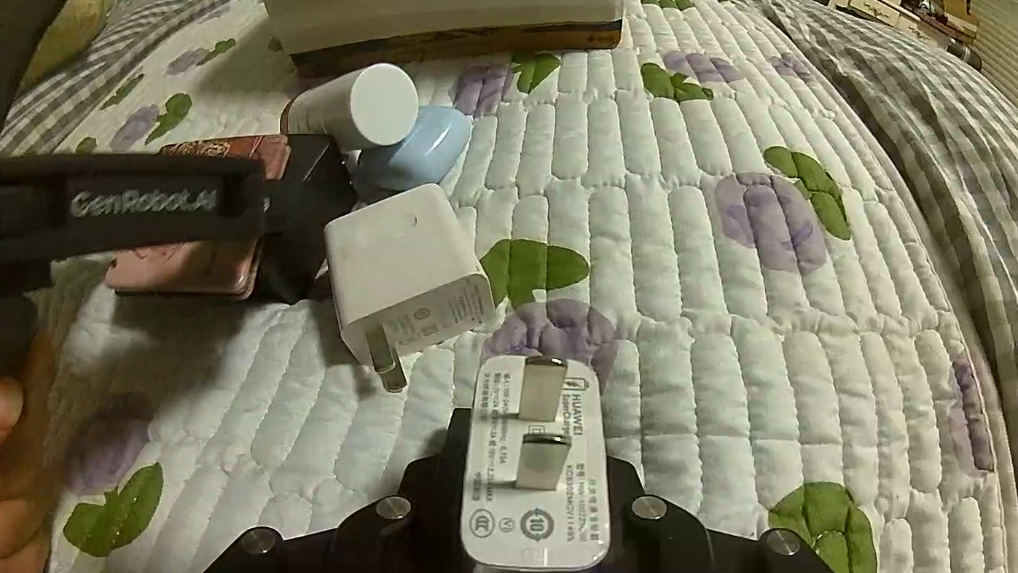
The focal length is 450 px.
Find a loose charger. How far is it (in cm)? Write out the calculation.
Pixel: (404, 269)
Edges: (338, 316), (477, 258)
Size in pixels = √((477 − 338)² + (316 − 258)²) = 151 px
True size ≈ 4.6 cm
Distance from the camera = focal length × true size ÷ size in pixels = 450 × 4.6 ÷ 151 = 13.7 cm
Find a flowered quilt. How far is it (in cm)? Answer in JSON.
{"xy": [739, 144], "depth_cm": 16.7}
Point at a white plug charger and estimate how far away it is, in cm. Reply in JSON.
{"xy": [535, 516], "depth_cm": 6.6}
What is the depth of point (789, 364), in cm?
11.3
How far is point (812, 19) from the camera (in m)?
0.31
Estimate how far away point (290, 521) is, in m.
0.10
